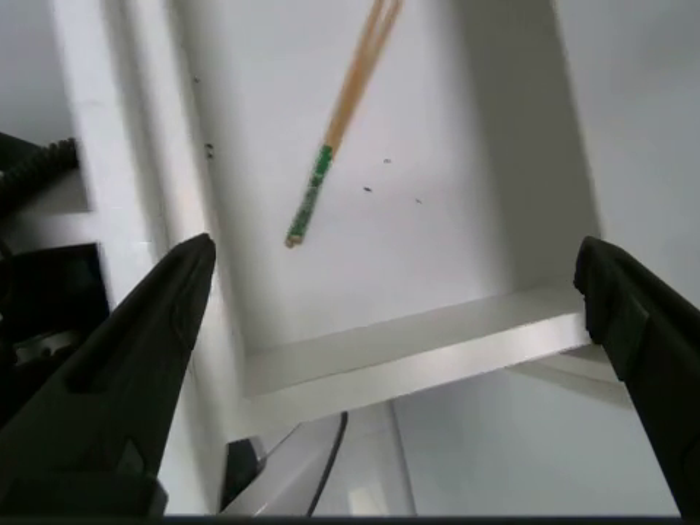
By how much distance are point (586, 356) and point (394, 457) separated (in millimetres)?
504

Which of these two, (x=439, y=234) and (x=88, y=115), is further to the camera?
(x=439, y=234)

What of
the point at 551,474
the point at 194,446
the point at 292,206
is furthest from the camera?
the point at 292,206

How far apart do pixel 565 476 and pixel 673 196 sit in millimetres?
176

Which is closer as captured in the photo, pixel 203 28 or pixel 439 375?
pixel 439 375

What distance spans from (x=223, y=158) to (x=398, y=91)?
0.454 ft

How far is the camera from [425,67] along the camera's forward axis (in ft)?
1.158

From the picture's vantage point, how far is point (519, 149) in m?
0.364

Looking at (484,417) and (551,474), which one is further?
(484,417)

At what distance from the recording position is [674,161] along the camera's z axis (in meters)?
0.160

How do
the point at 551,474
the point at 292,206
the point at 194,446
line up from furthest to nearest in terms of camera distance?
the point at 292,206 → the point at 551,474 → the point at 194,446

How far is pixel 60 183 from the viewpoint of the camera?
1.474 ft

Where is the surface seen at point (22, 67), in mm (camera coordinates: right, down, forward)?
(-431, -257, 635)

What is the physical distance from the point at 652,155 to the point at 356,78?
0.746ft

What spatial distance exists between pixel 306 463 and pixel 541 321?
1.090 feet

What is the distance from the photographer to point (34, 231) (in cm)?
43.3

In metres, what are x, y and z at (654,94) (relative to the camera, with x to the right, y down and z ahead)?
(0.107, -0.059, 0.162)

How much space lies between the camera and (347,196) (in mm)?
351

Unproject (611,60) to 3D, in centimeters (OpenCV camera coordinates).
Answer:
(10.0, -7.7, 17.7)

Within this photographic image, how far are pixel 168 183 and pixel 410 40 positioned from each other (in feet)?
0.748

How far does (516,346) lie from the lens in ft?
0.715

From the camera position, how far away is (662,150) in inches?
6.42

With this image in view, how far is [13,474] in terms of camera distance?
63 mm
